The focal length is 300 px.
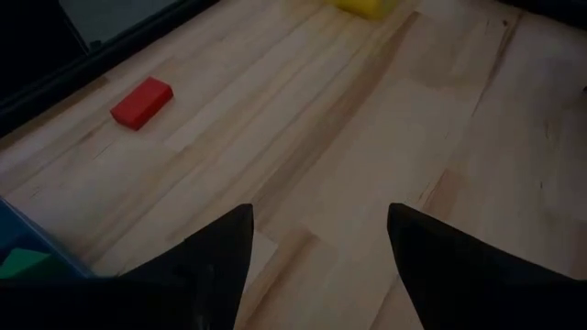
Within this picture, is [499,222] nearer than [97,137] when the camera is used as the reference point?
Yes

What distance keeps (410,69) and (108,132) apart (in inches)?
14.23

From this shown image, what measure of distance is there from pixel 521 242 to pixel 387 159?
138 millimetres

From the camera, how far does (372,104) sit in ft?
1.131

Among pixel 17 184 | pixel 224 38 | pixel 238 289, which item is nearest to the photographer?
pixel 238 289

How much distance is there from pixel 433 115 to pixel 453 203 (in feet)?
0.364

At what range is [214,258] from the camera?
2.70 inches

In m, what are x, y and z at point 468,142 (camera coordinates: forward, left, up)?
(0.321, -0.188, 0.027)

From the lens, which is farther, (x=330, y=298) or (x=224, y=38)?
(x=224, y=38)

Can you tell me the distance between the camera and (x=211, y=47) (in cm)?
38.5

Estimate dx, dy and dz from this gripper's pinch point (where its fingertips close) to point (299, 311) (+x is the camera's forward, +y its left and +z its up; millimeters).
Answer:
(116, 7, -91)

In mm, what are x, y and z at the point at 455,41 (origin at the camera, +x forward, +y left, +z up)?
(417, -226, 179)

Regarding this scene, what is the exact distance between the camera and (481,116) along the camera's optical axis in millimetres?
343

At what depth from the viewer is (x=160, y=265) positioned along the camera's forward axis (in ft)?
0.204

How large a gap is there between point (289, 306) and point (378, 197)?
12.6 centimetres

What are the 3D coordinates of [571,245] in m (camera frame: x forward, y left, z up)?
(0.264, -0.248, -0.070)

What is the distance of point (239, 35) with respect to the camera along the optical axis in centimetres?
40.1

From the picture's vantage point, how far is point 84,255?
24.0 centimetres

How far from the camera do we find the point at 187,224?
0.258 m

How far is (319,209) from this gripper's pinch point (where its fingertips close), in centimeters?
16.4

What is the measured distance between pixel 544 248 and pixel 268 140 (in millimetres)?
274

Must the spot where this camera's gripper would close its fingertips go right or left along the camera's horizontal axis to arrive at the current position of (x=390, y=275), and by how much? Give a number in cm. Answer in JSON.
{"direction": "right", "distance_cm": 6.8}

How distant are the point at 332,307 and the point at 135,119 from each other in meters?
0.259

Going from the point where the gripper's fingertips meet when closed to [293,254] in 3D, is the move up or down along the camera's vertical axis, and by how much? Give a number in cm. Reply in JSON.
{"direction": "down", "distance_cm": 5.4}

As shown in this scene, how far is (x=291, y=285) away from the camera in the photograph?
0.236m

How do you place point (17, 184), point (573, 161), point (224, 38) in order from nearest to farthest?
1. point (17, 184)
2. point (573, 161)
3. point (224, 38)

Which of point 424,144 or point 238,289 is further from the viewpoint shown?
point 424,144
